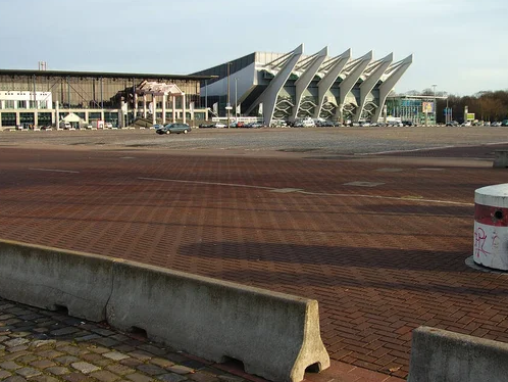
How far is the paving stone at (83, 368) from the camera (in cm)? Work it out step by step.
Opposite edges: (70, 365), (100, 368)
True size ≈ 22.1 cm
Size in pixels = √((100 − 70)² + (368 − 365)²) = 30 px
Focal length ≈ 650 px
Depth = focal length × true size / size in pixels = 650 × 22.1 / 30 = 478.8 cm
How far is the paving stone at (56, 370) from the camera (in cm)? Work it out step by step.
Opposite edges: (46, 370), (69, 370)
True size ≈ 17.3 cm
Size in pixels = 69 − 46 = 23 px
Depth = focal length × true size / size in pixels = 650 × 17.3 / 23 = 488.9 cm
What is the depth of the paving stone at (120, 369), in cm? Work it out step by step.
Opposite edges: (106, 366), (134, 372)
True size ≈ 20.9 cm
Size in pixels = √((134 − 106)² + (372 − 366)²) = 29 px
Depth = focal length × true size / size in pixels = 650 × 20.9 / 29 = 468.4 cm
